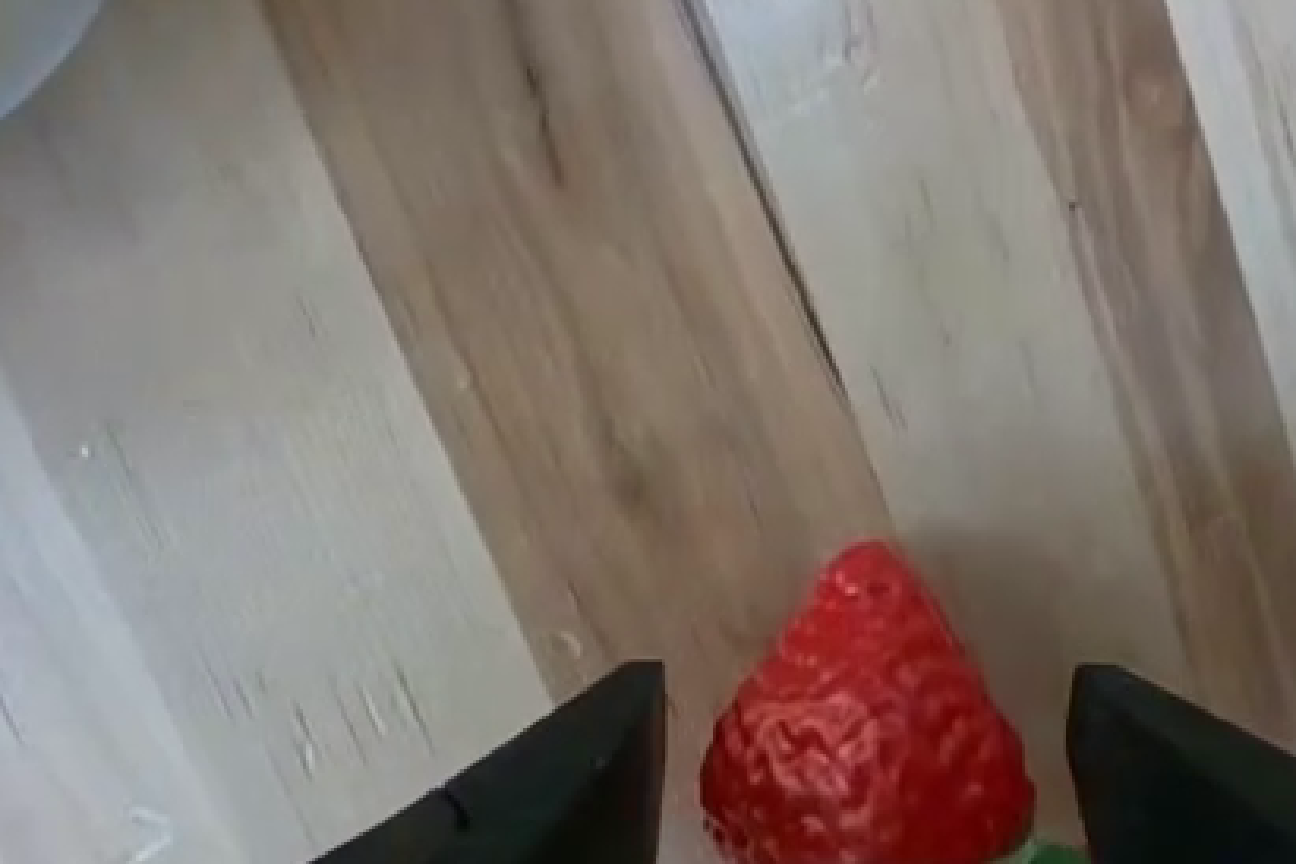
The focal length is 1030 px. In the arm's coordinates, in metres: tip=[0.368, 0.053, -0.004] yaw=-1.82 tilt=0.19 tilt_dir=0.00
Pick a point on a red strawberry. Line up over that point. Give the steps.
Red strawberry: at (865, 729)
Spot straight below the gripper: (891, 717)
Error right in the image ≈ -0.003 m
Error up in the image ≈ 0.004 m
Image right, in the arm's axes = (cos(yaw), sin(yaw)) = (cos(-1.82), sin(-1.82)) = (-0.247, -0.969)
Image up, in the arm's axes = (-sin(yaw), cos(yaw)) = (0.969, -0.247)
Move = error right * image right + error up * image up = -0.003 * (-0.247, -0.969) + 0.004 * (0.969, -0.247) = (0.005, 0.002) m
Goal = tip + move = (0.368, 0.053) + (0.005, 0.002) = (0.373, 0.055) m
Distance to move = sqrt(0.005^2 + 0.002^2) = 0.005 m
Lined up to begin with (within 0.02 m)? 0.005 < 0.02, so yes
